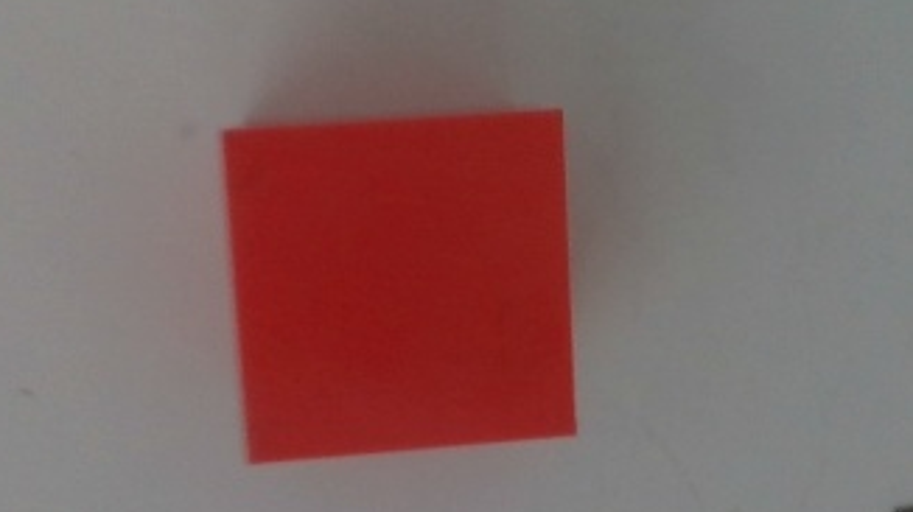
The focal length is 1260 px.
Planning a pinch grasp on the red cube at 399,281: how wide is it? about 48 millimetres
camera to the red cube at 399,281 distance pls about 180 millimetres
